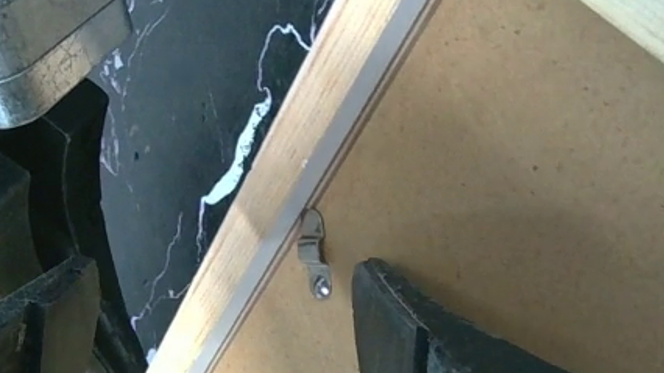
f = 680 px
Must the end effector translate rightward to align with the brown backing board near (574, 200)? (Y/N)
Y
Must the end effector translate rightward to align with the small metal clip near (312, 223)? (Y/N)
Y
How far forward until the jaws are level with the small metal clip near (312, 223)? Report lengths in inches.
The small metal clip near (312, 223): 0.6in.
